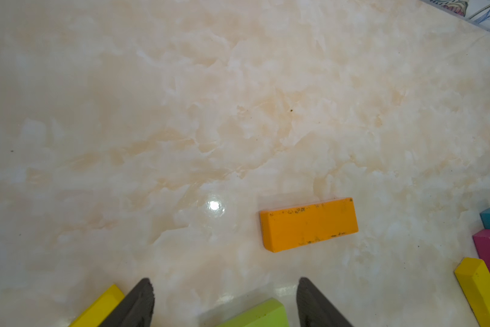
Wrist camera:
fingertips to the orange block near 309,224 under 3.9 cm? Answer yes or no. no
